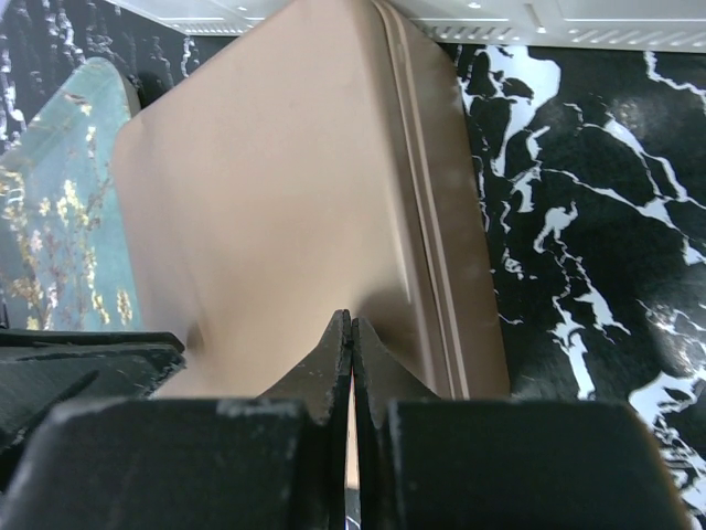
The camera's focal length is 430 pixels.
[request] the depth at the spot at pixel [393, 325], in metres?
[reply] It's 0.142 m away.
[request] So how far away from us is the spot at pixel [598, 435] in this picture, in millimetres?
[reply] 32 mm.
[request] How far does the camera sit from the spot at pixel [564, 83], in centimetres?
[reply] Depth: 17.2 cm.
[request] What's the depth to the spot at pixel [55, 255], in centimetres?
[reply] I'd estimate 41.9 cm.
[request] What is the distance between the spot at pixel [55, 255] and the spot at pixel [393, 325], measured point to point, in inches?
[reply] My estimate is 16.3 in.
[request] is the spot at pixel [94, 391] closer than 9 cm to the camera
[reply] nope
